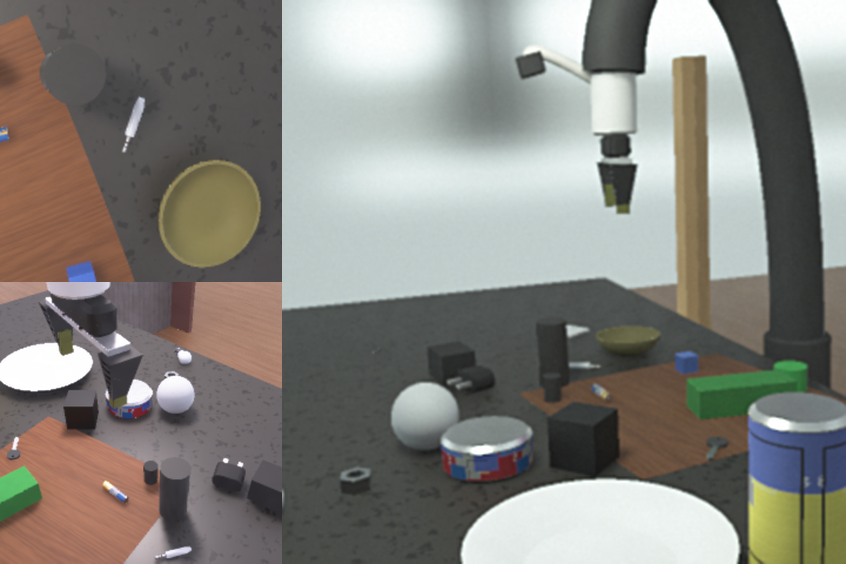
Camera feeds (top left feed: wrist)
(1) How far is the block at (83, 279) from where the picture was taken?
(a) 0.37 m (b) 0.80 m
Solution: (a) 0.37 m
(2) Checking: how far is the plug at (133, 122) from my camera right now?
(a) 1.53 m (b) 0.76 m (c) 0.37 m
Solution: (c) 0.37 m
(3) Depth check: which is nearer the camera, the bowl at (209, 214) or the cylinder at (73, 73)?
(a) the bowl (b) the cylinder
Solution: (b) the cylinder
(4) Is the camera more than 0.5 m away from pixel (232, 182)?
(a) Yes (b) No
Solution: (b) No
